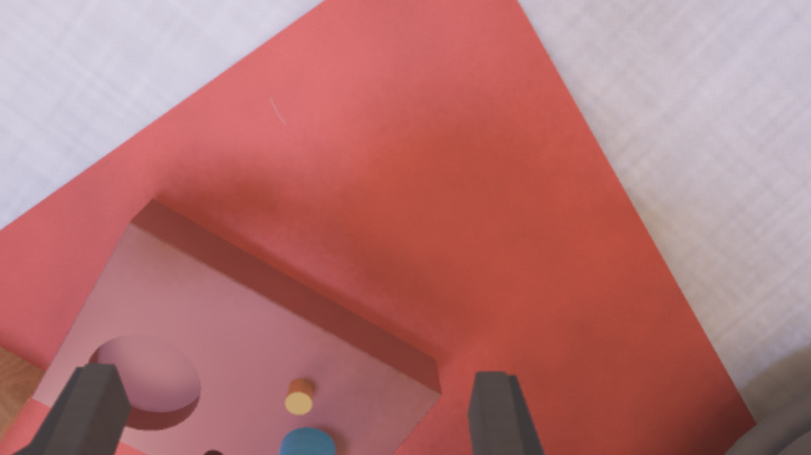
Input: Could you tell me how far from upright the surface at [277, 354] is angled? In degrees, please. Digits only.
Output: 90
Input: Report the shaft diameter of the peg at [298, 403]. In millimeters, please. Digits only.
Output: 8
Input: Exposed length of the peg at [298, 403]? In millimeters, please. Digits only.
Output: 7
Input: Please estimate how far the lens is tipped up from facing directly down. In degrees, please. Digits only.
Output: 23
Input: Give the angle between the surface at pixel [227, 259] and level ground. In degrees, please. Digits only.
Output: 90
